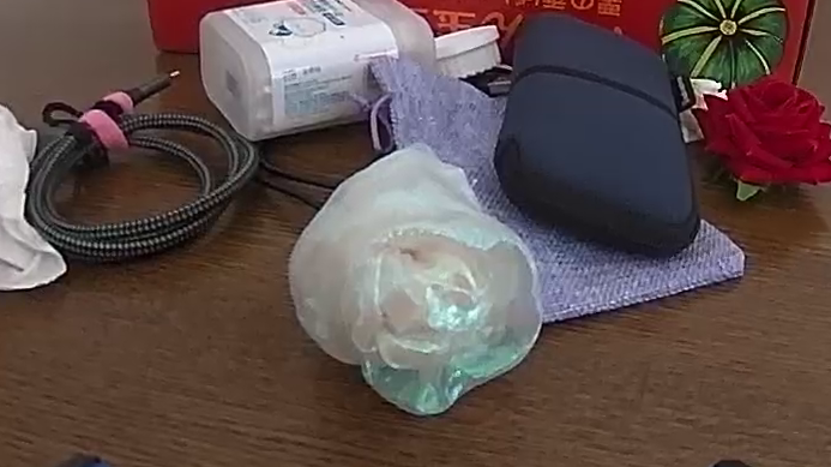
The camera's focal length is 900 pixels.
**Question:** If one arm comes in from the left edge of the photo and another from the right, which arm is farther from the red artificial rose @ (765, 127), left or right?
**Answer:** Left.

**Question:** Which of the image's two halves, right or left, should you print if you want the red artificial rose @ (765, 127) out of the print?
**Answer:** Left.

